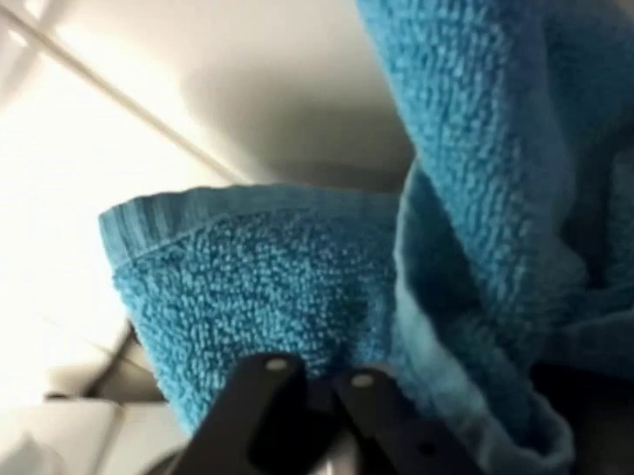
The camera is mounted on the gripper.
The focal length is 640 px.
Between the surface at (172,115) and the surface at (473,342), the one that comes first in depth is the surface at (473,342).
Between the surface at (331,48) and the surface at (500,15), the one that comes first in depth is the surface at (500,15).
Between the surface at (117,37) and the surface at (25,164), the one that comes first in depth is the surface at (117,37).
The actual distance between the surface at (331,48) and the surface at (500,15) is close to 8.6 centimetres.
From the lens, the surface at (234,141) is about 21.7 centimetres away.
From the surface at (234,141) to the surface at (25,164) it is 7.6 centimetres.
